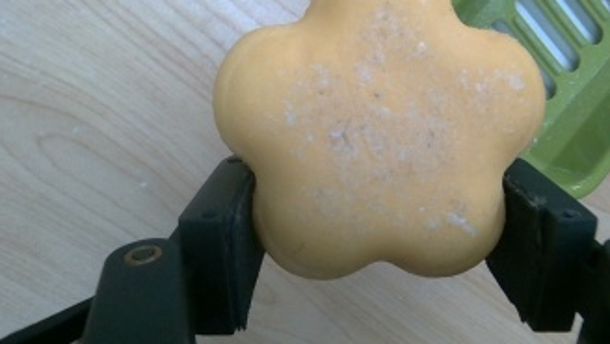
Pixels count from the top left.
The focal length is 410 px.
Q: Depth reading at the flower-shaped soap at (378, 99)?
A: Roughly 0.075 meters.
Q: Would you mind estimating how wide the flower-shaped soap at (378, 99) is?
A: Roughly 0.064 meters.
